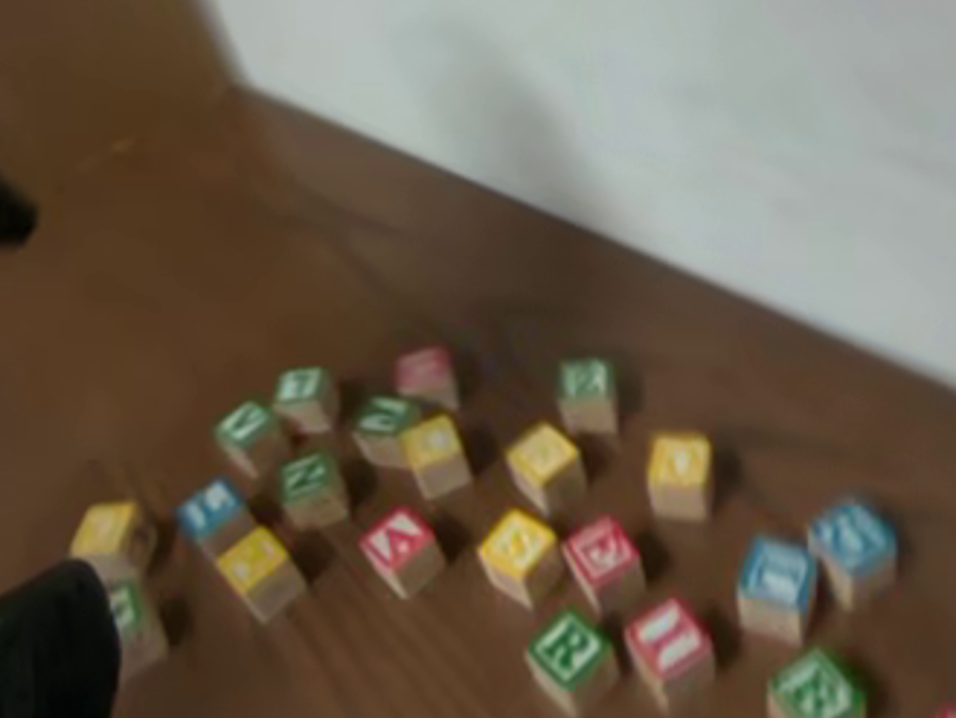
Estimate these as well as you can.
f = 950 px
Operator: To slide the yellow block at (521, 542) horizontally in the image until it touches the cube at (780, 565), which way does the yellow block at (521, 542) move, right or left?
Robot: Right.
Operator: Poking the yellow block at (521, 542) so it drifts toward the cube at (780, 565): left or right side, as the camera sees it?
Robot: Left.
